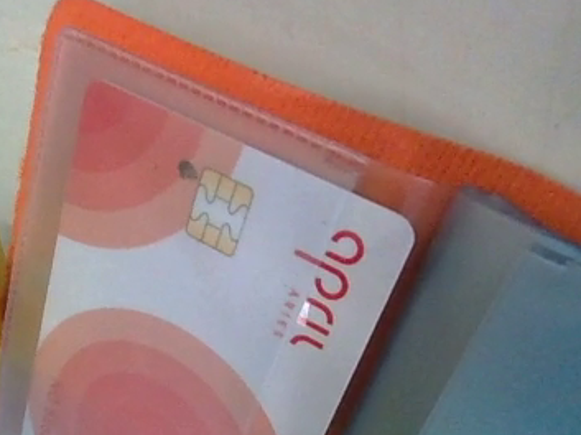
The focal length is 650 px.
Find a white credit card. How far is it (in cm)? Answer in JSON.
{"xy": [214, 327], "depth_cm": 9.9}
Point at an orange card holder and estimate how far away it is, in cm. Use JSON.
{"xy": [73, 37], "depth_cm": 10.5}
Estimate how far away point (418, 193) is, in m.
0.085
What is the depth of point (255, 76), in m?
0.100
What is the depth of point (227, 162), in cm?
9.5
